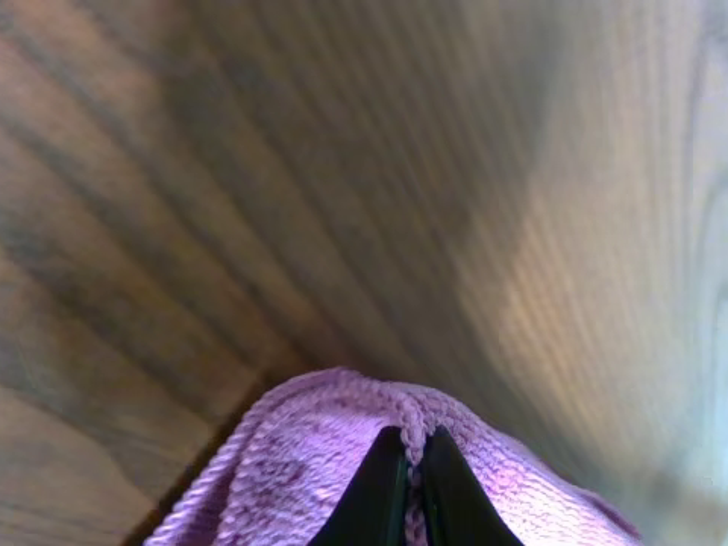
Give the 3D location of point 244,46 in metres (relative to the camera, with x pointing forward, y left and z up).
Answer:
(0.092, 0.021, 0.041)

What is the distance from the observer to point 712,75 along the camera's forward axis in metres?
0.207

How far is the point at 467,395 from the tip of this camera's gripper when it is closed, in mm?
81

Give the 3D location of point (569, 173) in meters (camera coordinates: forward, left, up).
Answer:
(0.164, -0.071, 0.034)

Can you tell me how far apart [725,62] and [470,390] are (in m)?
0.194

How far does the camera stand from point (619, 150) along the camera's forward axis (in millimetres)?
179

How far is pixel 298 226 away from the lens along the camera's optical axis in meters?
0.110

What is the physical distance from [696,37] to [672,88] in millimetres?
23

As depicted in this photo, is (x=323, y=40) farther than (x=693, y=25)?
No

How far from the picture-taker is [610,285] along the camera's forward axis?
210mm

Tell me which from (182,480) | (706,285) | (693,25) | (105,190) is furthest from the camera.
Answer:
(706,285)

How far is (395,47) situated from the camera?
0.110 m

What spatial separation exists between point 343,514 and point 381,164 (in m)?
0.079

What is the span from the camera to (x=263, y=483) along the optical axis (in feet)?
0.364

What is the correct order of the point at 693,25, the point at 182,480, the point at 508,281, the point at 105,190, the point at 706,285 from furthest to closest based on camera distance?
the point at 706,285 > the point at 693,25 > the point at 508,281 > the point at 182,480 > the point at 105,190

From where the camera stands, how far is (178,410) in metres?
0.108

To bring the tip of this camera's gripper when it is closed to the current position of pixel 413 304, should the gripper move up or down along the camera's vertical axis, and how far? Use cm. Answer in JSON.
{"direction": "up", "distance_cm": 2.5}

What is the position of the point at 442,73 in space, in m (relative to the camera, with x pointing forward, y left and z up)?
(0.120, -0.019, 0.049)

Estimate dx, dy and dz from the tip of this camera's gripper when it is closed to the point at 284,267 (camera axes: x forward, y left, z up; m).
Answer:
(0.017, 0.025, 0.035)

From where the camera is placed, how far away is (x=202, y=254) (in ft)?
0.328

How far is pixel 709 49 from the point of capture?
0.197m

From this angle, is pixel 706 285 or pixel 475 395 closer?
pixel 475 395

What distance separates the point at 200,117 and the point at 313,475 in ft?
0.256

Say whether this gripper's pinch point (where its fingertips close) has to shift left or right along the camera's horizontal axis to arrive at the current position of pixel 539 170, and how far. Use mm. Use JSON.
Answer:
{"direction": "right", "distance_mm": 49}

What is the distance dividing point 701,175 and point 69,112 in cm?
26.6

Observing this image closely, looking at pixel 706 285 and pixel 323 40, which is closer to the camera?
pixel 323 40

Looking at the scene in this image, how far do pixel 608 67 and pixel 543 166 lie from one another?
43mm
